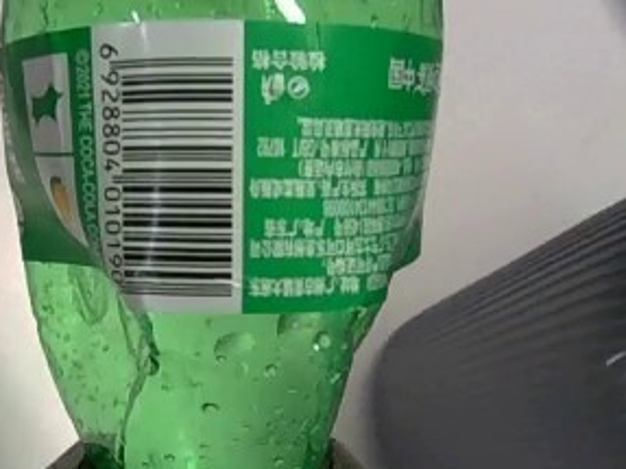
* **front-most of the spot at pixel (494, 313), the spot at pixel (188, 402):** the spot at pixel (188, 402)
* **the spot at pixel (437, 411) depth value:** 35.4 cm
* **measured distance the spot at pixel (448, 265) to the spot at pixel (437, 411):** 13.1 cm
* **the spot at pixel (448, 265) distance to camera:** 47.1 cm
* **the spot at pixel (284, 389) distance to camera:** 10.2 cm
* **d_depth(the spot at pixel (524, 175), the spot at pixel (594, 419)):** 25.2 cm
* **est. distance the spot at pixel (188, 402) to the spot at pixel (524, 175):** 43.1 cm
